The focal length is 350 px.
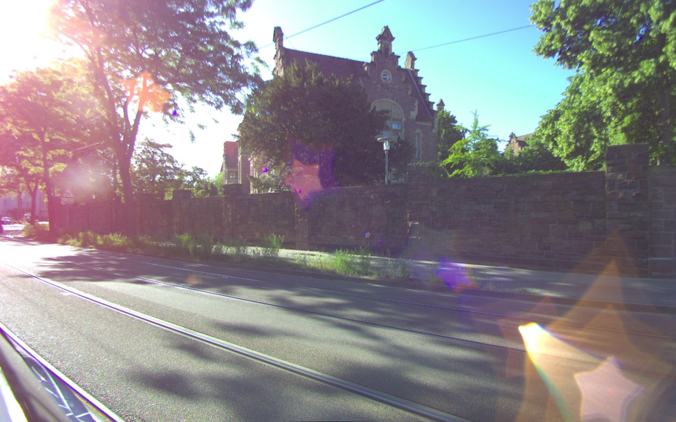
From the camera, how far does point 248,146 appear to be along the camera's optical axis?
67.6 feet

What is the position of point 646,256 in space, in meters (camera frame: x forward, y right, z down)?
(7.29, 6.51, 0.93)

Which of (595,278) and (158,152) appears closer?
(595,278)

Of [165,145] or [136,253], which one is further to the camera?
[165,145]

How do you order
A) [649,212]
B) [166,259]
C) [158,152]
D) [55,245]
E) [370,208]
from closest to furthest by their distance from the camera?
[649,212] < [370,208] < [166,259] < [55,245] < [158,152]

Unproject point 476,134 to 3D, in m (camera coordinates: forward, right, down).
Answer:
(42.87, 17.58, -8.97)

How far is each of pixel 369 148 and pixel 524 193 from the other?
33.2 feet

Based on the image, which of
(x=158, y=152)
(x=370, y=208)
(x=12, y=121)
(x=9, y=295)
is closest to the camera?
(x=9, y=295)

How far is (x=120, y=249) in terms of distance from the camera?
15.3 meters

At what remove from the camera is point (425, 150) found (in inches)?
1482

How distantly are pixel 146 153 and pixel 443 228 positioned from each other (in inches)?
1743

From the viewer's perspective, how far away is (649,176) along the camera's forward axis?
7222mm

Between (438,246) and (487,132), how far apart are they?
38.9 m

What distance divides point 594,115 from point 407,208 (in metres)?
9.97

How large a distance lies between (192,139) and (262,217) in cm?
814

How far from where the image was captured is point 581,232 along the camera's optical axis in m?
8.03

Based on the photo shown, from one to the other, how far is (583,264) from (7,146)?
44.2 metres

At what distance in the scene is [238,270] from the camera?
1006cm

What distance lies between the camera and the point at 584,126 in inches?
562

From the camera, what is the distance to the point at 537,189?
338 inches

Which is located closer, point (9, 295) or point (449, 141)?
point (9, 295)

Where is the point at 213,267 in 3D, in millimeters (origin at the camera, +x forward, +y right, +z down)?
(10857, -3699, 1720)

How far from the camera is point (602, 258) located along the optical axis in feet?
25.6
